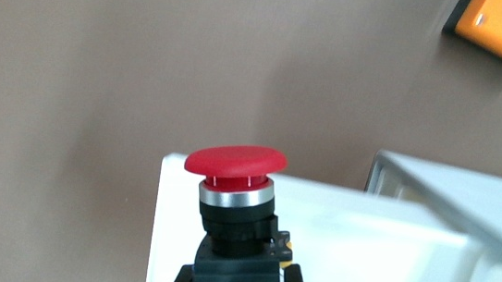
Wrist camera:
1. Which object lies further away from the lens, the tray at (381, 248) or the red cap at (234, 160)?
the tray
